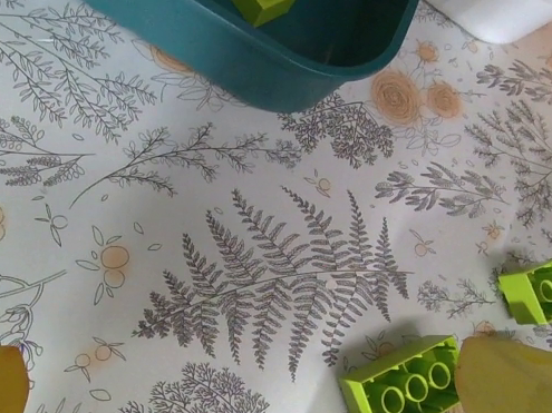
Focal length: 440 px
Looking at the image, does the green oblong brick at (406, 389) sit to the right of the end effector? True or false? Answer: true
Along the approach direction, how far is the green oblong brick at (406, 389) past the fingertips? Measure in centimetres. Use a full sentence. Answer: The axial distance from the jaws to the green oblong brick at (406, 389) is 8.3 centimetres.
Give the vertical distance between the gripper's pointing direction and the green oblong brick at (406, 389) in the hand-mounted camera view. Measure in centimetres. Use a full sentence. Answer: In the eye-in-hand camera, the up/down gap between the gripper's aim and the green oblong brick at (406, 389) is 10.2 centimetres down.
